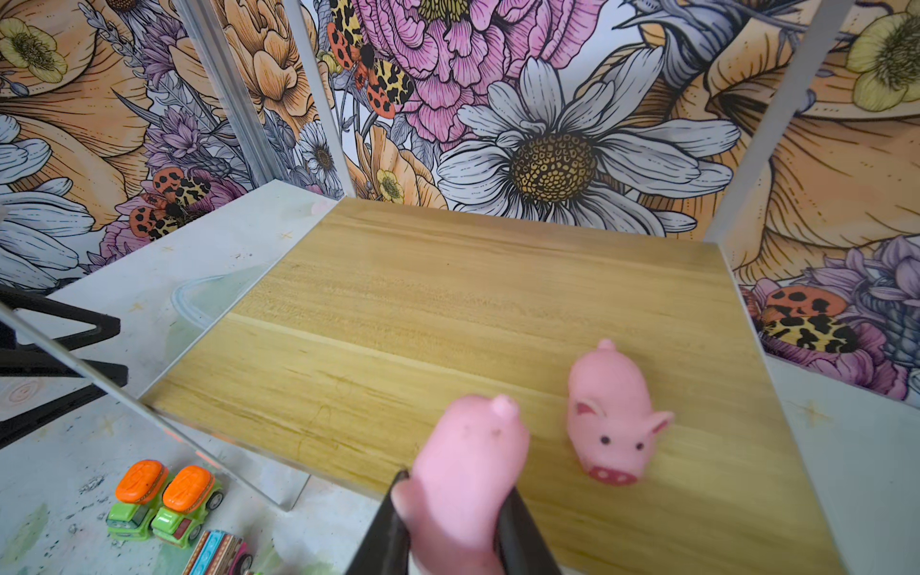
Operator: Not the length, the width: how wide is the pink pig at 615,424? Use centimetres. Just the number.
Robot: 3.4
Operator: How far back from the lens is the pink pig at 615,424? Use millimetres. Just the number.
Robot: 113
